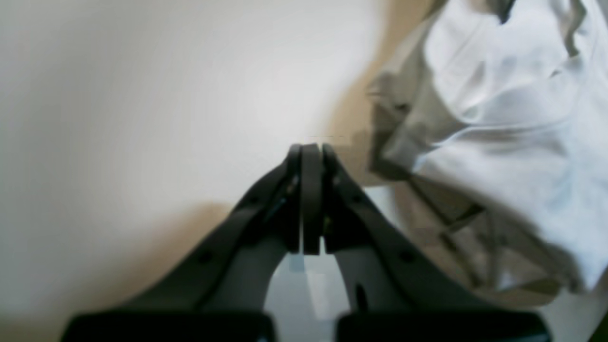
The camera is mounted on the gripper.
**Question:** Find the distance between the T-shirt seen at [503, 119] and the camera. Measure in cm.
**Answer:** Maybe 17.0cm.

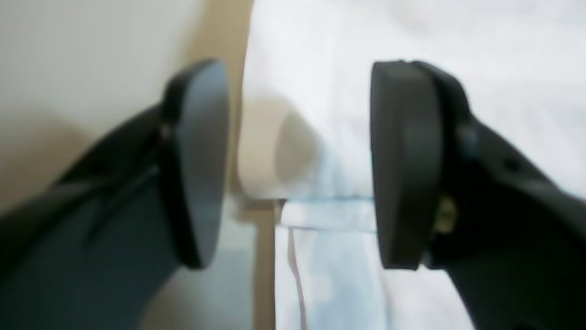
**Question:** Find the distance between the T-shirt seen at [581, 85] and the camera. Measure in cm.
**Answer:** Maybe 15.8cm.

